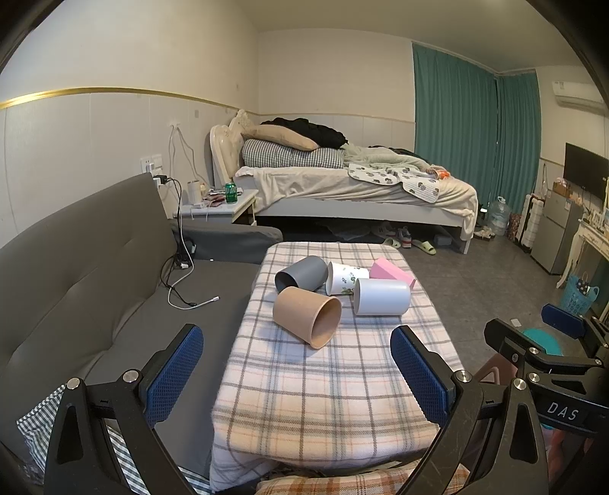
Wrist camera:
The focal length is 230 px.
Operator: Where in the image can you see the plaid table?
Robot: (x=316, y=396)
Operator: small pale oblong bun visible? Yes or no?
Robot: no
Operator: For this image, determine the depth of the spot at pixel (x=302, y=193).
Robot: 1.642 m
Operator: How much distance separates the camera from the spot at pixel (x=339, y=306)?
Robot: 0.385 m
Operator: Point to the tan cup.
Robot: (x=307, y=318)
